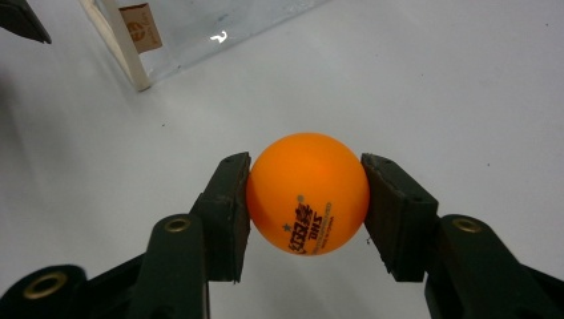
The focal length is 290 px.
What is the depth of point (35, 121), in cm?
20.1
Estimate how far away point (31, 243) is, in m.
0.162
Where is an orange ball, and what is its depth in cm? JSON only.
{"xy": [307, 190], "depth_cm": 6.5}
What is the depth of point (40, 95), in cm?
21.2
